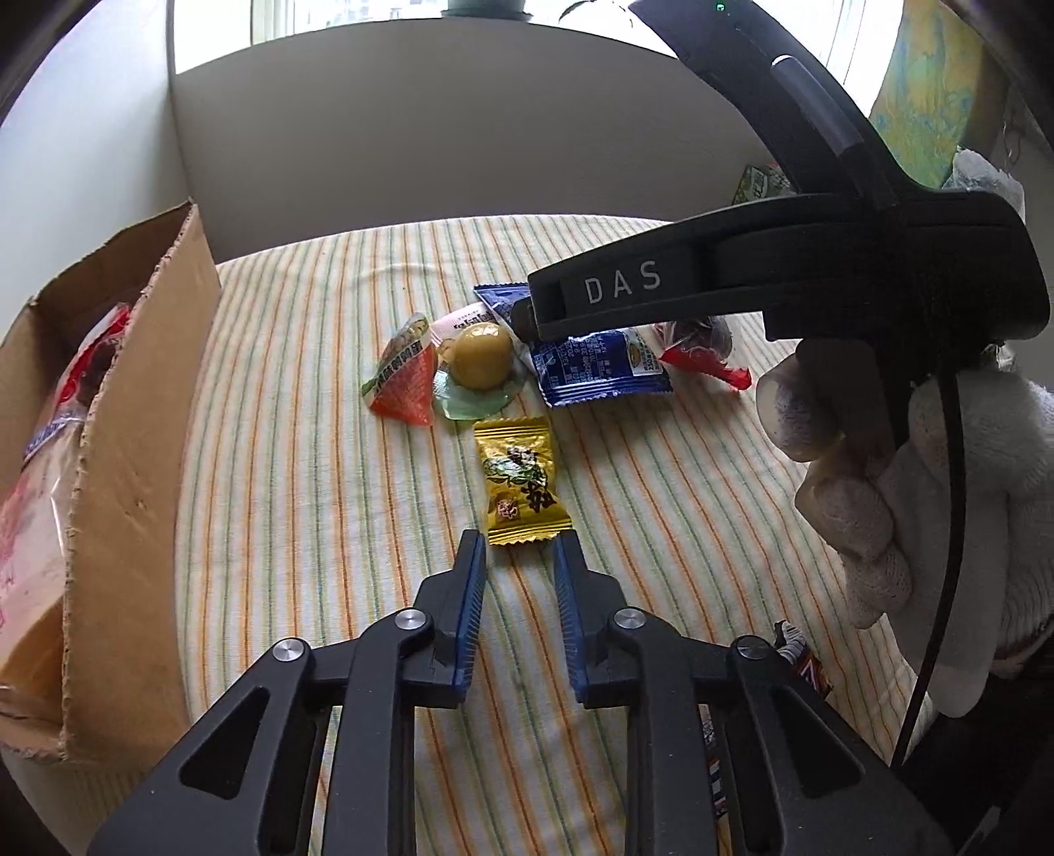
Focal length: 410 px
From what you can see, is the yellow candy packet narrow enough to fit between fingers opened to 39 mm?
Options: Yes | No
Yes
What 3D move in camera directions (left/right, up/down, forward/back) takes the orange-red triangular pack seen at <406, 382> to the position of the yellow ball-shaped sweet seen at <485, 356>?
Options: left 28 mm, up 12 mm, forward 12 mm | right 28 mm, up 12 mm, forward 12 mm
right 28 mm, up 12 mm, forward 12 mm
